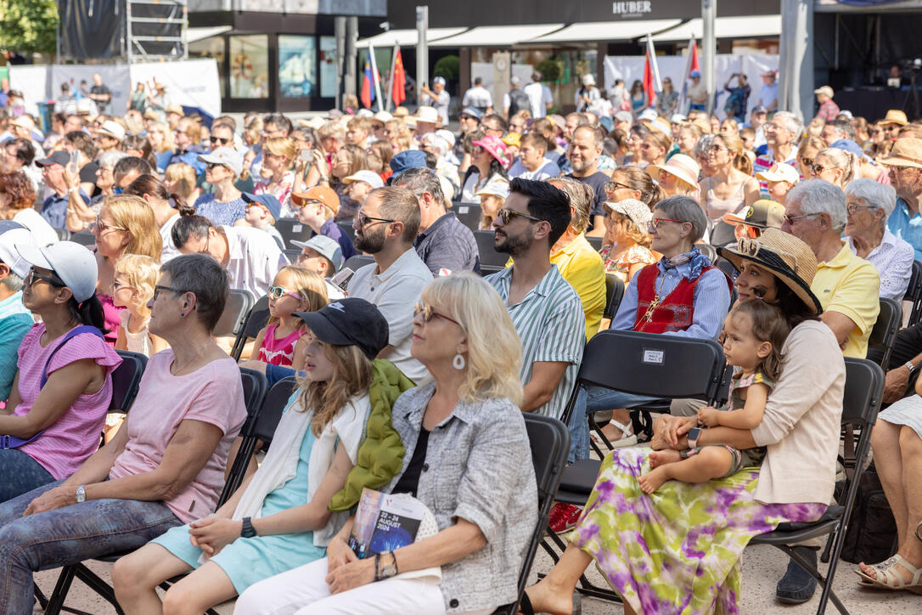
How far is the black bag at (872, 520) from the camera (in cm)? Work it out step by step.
Endpoints: (873, 466), (848, 561)
True size ≈ 39.8 cm
Size in the image = √((873 - 848)² + (561 - 466)²) = 98 px
Focal length ≈ 1070 px
Distance = focal length × true size / size in the image = 1070 × 39.8 / 98 = 434.6 cm
